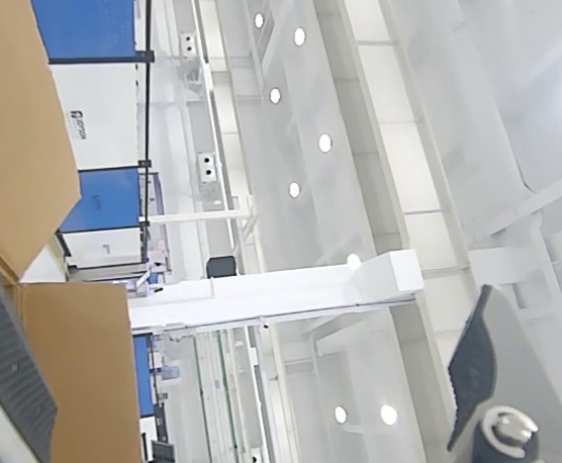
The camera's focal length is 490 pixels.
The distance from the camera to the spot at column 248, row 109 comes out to 23.3 ft.
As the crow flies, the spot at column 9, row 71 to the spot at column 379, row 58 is 17.9 ft.
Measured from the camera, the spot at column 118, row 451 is 1.6 ft away.
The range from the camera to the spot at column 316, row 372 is 21.9 ft.
